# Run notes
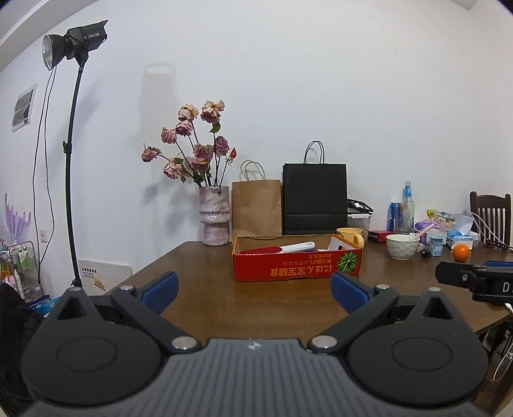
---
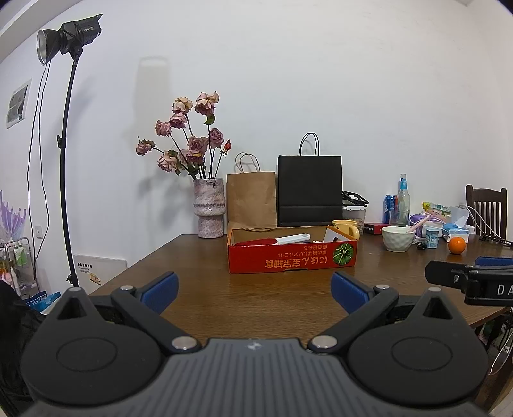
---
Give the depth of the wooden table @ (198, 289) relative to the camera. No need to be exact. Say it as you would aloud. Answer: forty-eight centimetres
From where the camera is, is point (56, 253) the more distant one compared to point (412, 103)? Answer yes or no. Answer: yes
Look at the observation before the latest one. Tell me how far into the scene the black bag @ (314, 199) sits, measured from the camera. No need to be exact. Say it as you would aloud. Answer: ninety-one centimetres
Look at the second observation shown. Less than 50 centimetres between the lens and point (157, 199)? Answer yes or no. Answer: no
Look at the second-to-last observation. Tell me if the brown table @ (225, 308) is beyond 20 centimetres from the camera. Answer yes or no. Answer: yes
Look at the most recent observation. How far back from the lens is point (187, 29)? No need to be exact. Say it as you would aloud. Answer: ninety-five centimetres
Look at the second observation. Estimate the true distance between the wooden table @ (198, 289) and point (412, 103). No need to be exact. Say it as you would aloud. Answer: one hundred twenty-five centimetres
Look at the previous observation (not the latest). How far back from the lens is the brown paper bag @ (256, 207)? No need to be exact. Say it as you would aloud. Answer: ninety-eight centimetres
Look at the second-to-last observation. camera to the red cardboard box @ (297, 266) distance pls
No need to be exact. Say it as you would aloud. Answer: fifty-six centimetres
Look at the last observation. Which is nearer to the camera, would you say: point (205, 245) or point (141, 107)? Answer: point (205, 245)
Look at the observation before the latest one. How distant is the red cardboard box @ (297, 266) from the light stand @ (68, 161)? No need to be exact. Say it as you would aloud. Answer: ninety-five centimetres
